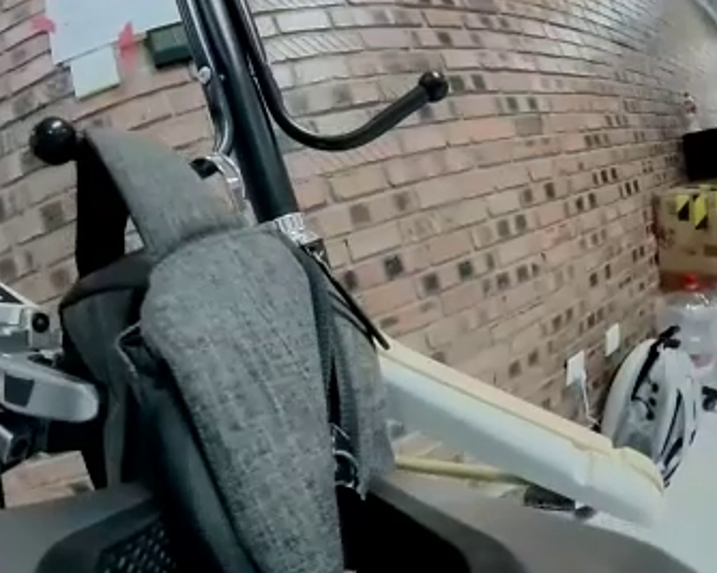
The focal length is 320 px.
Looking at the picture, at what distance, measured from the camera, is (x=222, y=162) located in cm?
17.7

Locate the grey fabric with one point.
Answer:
[239,393]

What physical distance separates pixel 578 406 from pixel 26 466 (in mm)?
1561

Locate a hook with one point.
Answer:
(50, 136)

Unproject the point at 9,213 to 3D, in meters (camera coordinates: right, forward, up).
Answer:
(-0.627, 0.383, 0.155)

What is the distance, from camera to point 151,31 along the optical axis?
0.460 meters

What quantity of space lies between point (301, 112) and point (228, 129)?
0.468 m

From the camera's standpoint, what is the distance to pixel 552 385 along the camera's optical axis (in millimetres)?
922

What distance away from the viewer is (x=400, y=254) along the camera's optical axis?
0.685m

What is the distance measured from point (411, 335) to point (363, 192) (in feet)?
1.047

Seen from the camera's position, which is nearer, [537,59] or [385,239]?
[385,239]

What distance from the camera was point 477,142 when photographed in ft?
2.459

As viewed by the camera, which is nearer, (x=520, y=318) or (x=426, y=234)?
(x=426, y=234)

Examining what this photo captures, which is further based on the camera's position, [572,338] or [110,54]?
[572,338]

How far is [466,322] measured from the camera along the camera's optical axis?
76.7 centimetres

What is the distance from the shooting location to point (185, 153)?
0.512 m

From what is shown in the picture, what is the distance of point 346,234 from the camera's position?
63.8 centimetres

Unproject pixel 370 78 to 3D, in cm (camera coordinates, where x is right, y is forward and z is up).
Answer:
(3.8, 63.7, 43.9)

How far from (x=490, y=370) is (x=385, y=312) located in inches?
13.83
